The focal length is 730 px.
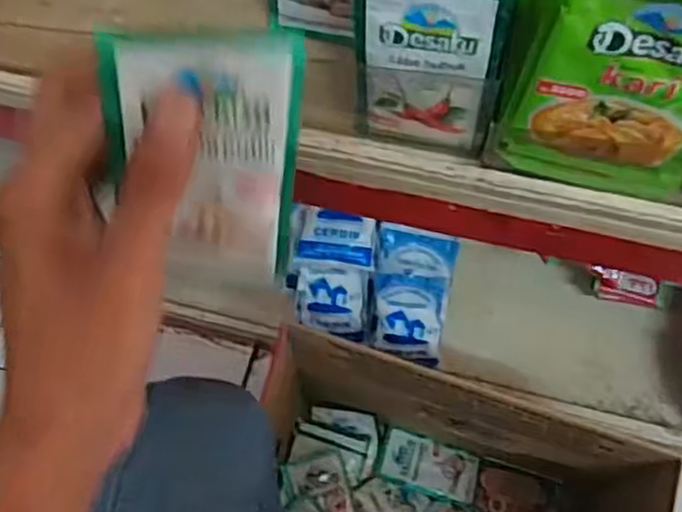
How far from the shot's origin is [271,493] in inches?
18.44

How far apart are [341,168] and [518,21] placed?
0.399 ft

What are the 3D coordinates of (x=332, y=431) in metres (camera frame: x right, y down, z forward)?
(-0.010, 0.189, 0.789)

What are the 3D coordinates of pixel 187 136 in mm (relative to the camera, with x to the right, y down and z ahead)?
(-51, -39, 243)

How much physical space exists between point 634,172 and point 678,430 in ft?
1.592

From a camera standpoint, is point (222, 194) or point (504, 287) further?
point (504, 287)

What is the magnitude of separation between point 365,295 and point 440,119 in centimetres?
41.2

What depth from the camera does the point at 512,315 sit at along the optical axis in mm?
788

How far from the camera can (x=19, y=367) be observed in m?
0.245

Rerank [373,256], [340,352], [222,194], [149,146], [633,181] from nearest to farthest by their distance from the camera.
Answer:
[149,146] < [222,194] < [633,181] < [340,352] < [373,256]

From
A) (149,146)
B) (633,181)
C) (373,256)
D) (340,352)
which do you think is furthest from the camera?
(373,256)

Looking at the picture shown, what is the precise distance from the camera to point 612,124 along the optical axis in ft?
1.067

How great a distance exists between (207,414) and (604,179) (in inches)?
10.91

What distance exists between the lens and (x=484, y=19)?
1.006 ft

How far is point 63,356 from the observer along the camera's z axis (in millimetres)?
239

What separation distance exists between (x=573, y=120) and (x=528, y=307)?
480mm

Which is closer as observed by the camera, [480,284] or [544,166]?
[544,166]

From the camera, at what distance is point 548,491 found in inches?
30.00

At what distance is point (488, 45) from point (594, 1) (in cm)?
5.3

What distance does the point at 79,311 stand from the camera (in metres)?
0.240

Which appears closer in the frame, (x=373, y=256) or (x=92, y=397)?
(x=92, y=397)

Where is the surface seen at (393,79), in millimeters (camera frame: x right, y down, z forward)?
(25, -82, 344)

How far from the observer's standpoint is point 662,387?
2.493 ft
